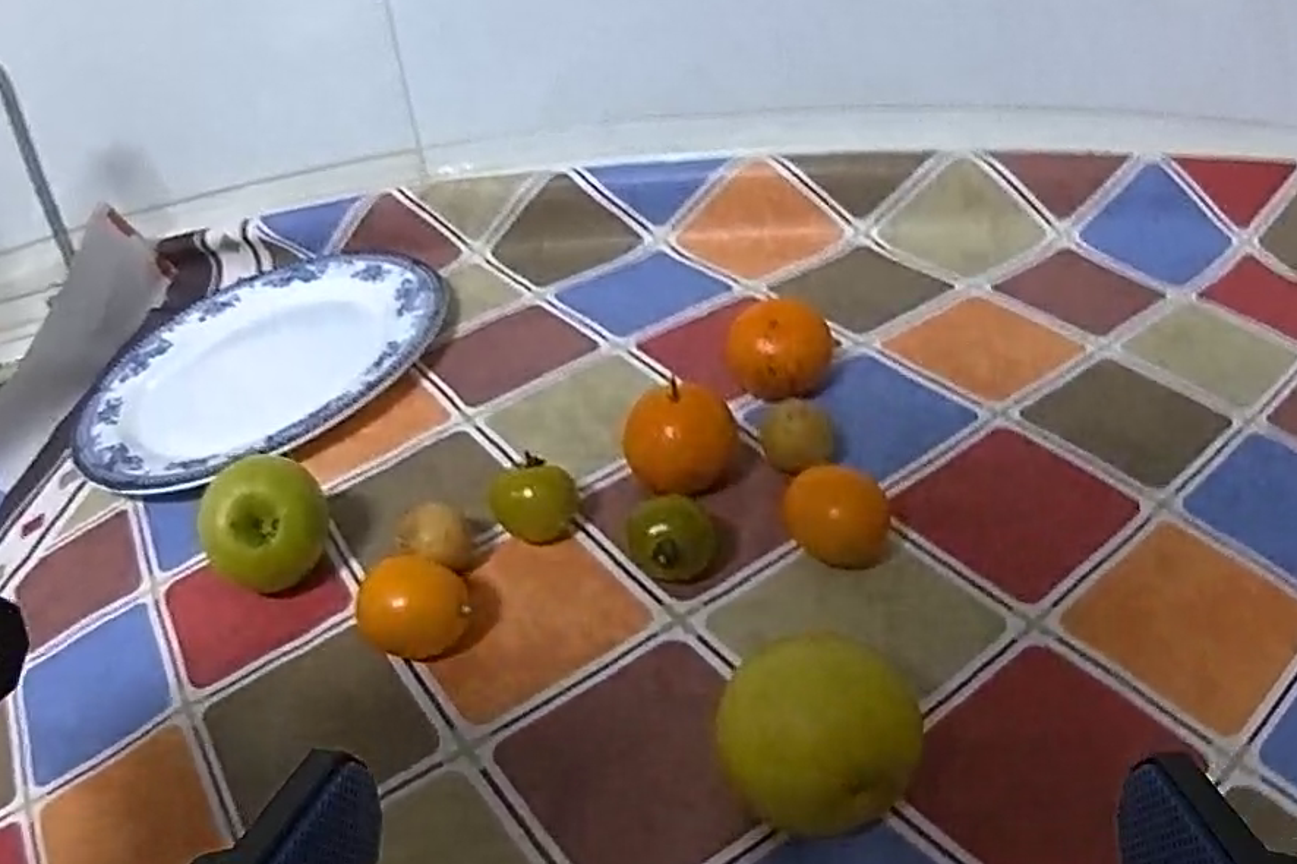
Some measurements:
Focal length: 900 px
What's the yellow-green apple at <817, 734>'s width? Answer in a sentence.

Edge to edge, the yellow-green apple at <817, 734> spans 5.0 centimeters.

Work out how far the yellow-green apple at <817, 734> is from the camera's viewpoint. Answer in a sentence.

In this image, the depth of the yellow-green apple at <817, 734> is roughly 19.9 centimeters.

